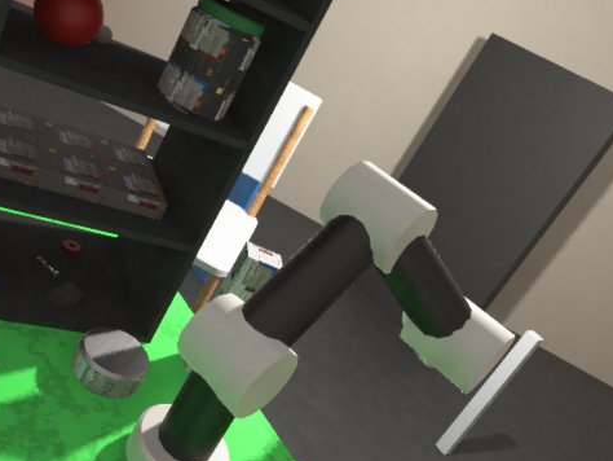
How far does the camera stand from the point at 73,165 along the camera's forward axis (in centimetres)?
72.1

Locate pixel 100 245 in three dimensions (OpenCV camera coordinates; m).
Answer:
(-0.310, 0.023, 0.933)

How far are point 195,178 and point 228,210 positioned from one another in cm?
100.7

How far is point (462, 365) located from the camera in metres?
0.675

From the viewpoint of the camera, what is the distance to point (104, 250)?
0.926 metres

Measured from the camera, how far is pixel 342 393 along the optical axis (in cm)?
220.7

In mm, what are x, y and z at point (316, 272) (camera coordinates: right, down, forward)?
(8, 40, 614)

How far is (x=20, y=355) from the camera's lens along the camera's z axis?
678 millimetres

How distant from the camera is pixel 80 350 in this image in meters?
0.690

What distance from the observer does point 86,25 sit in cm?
65.1

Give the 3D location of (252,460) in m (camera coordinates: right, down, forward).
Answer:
(-0.063, 0.263, 0.740)

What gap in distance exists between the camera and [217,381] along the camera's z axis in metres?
0.582

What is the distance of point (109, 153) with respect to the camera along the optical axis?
803mm
